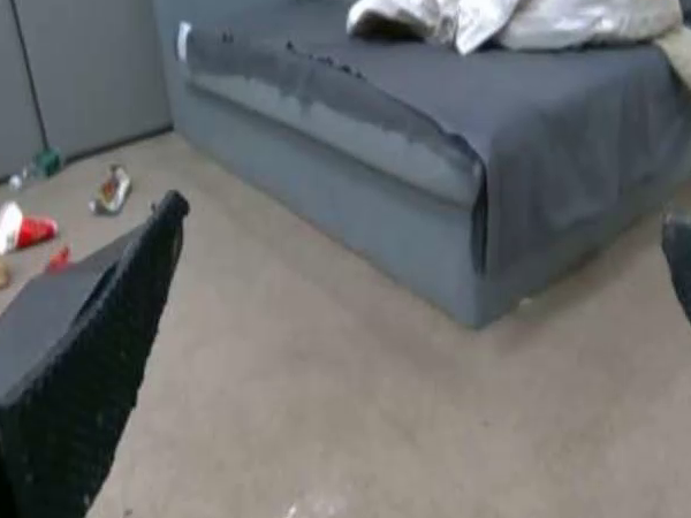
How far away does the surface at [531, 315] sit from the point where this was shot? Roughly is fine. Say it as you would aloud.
thirty-six inches
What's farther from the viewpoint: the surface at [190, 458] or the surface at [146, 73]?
the surface at [146, 73]
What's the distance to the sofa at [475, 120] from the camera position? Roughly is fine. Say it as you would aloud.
thirty-one inches
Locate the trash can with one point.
not in view
